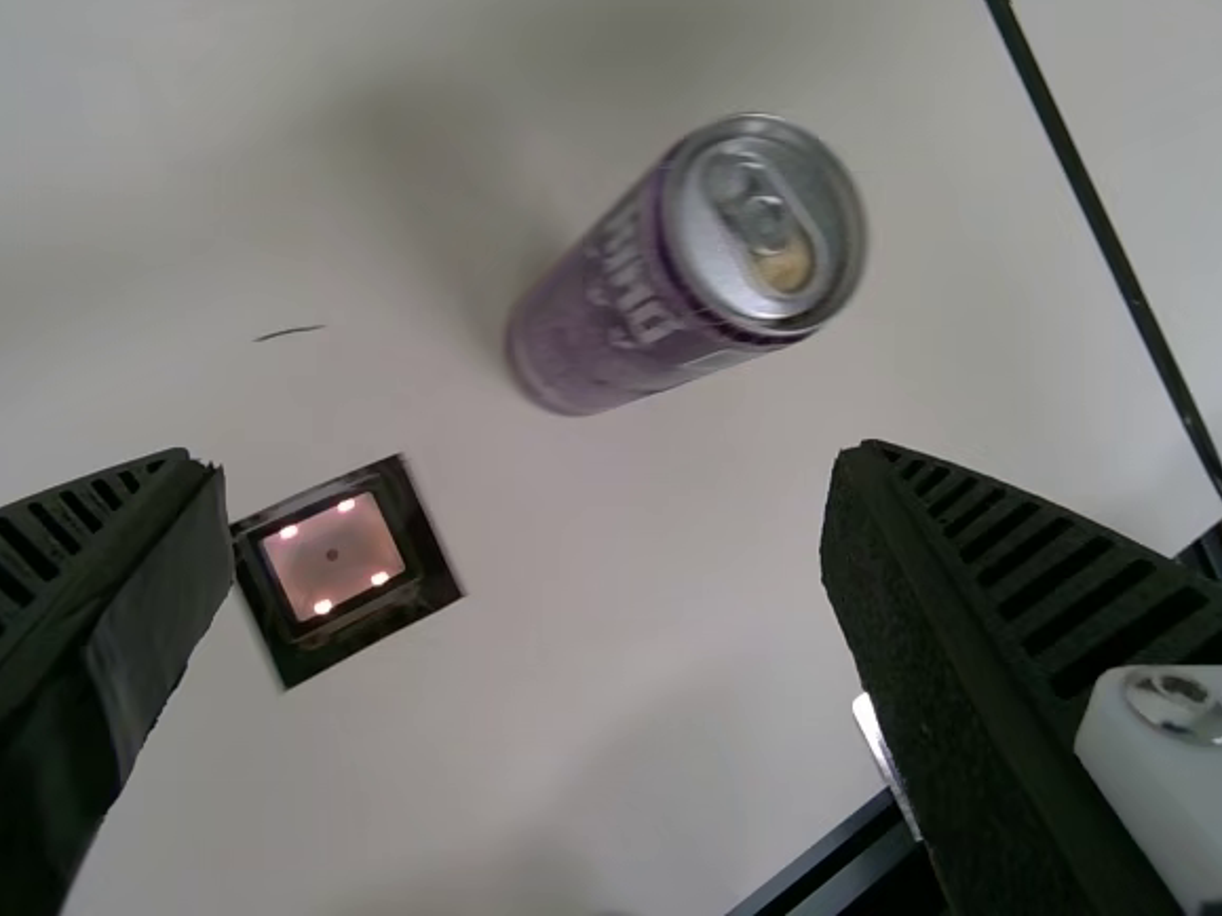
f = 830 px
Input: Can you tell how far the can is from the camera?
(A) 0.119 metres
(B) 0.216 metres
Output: B
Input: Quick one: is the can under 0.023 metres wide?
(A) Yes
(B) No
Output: B
